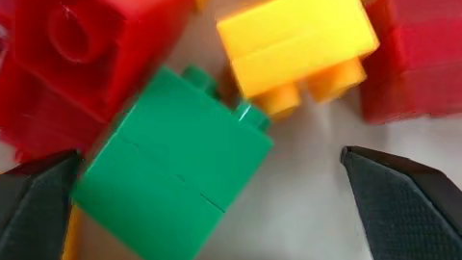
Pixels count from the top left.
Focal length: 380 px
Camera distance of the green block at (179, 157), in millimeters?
About 86 mm.
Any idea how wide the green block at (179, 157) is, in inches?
About 1.2 in.
